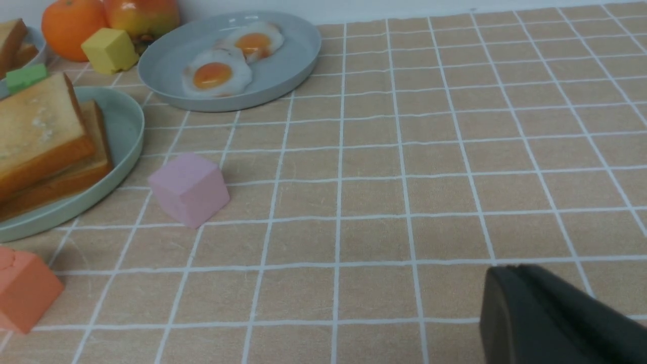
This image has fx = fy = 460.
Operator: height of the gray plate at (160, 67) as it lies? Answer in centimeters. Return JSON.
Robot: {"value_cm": 2.2}
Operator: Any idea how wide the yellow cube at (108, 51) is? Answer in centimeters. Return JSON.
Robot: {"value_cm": 4.8}
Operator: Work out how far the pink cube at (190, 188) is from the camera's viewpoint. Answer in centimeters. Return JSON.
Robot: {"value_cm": 30.2}
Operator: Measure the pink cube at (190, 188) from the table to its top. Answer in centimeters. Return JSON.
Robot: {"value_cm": 3.5}
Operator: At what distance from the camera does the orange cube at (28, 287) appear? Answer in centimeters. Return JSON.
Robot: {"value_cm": 26.8}
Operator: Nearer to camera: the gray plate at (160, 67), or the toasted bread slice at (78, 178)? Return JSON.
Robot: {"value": "toasted bread slice"}
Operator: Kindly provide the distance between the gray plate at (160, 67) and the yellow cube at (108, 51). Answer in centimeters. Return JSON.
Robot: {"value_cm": 5.4}
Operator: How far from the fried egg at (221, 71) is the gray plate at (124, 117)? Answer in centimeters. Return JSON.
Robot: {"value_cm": 10.1}
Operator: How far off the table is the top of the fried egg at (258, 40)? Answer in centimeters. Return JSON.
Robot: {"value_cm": 1.9}
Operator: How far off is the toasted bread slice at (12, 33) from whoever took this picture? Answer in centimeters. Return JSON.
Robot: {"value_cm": 50.1}
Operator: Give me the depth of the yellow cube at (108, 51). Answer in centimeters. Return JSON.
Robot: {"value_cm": 47.1}
